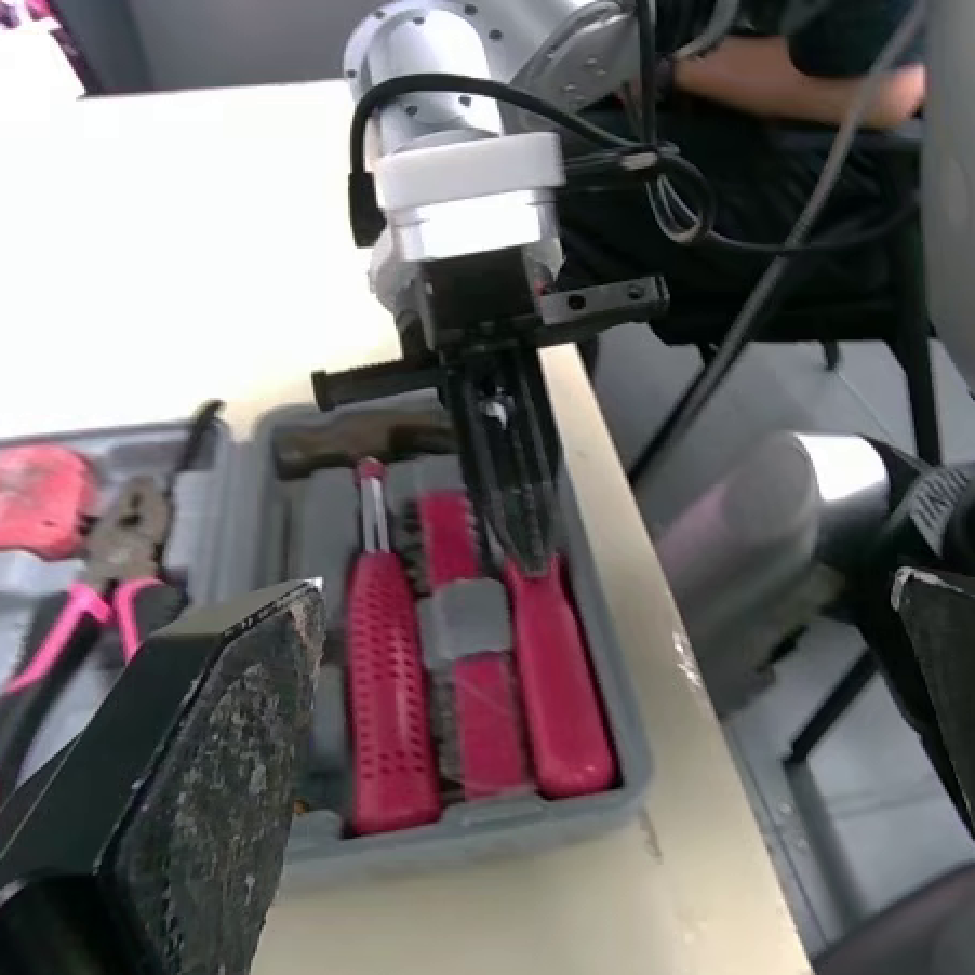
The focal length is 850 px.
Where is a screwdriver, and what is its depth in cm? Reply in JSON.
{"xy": [392, 744], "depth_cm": 23.2}
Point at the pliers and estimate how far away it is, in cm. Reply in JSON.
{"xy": [124, 589], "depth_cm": 26.9}
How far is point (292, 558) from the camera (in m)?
0.29
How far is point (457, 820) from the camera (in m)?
0.21
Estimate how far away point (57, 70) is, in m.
1.04
